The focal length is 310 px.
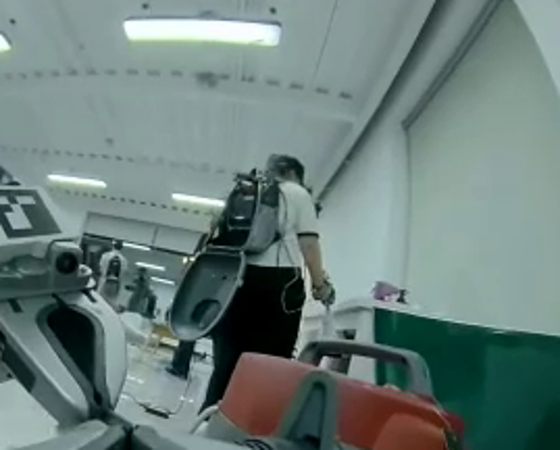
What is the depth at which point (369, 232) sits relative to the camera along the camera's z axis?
119.86 inches

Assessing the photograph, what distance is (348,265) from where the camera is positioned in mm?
3311

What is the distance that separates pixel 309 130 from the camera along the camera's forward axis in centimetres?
390.3

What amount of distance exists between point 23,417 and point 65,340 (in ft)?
3.185

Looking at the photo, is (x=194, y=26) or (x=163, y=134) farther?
(x=163, y=134)

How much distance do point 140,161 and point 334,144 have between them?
2.960 metres

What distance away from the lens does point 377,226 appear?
2.906 m

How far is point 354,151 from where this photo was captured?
12.871 feet

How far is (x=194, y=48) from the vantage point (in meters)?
2.799

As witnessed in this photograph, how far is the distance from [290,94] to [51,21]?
8.026 feet

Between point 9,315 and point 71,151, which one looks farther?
point 71,151

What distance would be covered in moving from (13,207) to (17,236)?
1.19 inches

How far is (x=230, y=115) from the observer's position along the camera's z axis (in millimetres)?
3729

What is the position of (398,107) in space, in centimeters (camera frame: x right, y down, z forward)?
(109.0, -102.8, 295.7)

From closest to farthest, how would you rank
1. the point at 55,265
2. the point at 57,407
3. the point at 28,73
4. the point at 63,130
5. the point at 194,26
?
1. the point at 57,407
2. the point at 55,265
3. the point at 194,26
4. the point at 28,73
5. the point at 63,130

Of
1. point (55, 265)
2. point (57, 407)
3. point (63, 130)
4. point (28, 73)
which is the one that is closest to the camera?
point (57, 407)

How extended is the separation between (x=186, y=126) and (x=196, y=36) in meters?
1.757

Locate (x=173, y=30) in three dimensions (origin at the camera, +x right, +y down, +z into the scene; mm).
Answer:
(-685, -1533, 2207)

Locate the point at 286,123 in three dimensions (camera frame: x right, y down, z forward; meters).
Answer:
(0.110, -1.166, 3.816)

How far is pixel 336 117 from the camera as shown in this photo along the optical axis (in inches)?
131.38

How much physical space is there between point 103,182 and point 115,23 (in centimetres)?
325.7

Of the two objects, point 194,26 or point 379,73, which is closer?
point 194,26

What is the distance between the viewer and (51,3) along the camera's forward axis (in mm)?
2050
